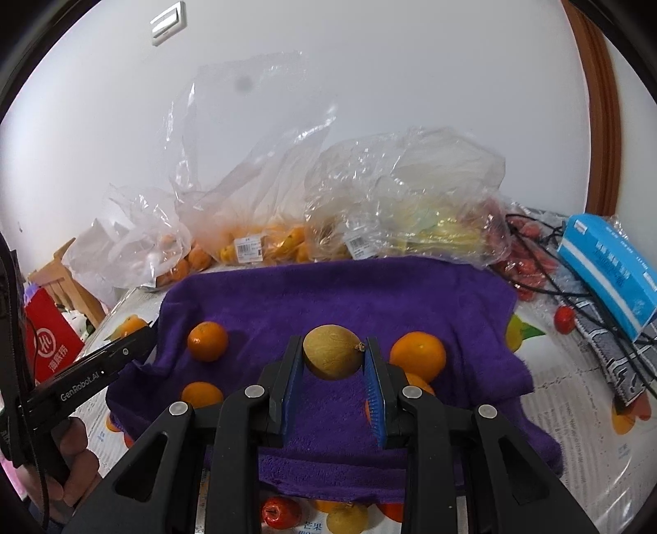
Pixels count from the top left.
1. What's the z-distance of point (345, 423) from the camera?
approximately 15.7 cm
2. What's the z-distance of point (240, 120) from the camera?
approximately 28.2 cm
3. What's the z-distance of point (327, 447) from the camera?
approximately 14.3 cm
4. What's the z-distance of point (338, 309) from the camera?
approximately 25.4 cm
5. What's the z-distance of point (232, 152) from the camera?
approximately 33.7 cm
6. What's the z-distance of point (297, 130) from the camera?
approximately 22.0 cm
